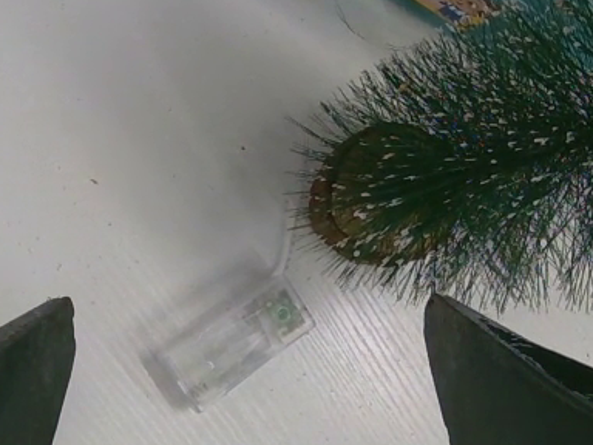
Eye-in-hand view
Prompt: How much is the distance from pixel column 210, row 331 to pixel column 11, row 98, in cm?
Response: 15.3 cm

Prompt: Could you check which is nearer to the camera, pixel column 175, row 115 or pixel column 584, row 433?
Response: Pixel column 584, row 433

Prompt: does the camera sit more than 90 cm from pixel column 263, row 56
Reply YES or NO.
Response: NO

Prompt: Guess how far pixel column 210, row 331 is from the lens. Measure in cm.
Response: 29.8 cm

